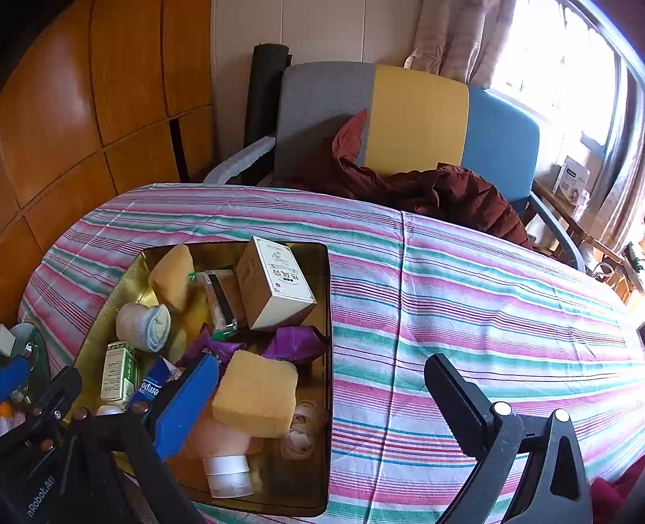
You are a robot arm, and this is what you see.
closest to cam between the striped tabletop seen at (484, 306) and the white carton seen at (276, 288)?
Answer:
The white carton.
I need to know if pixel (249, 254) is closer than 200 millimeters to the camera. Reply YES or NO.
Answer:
NO.
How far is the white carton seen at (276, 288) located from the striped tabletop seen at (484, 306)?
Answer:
Roughly 28.8 centimeters.
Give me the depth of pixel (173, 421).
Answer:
Roughly 6.3 centimeters.
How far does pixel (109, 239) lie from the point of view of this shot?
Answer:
Roughly 40.2 centimeters.
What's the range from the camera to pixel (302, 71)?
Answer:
Roughly 73.3 centimeters.
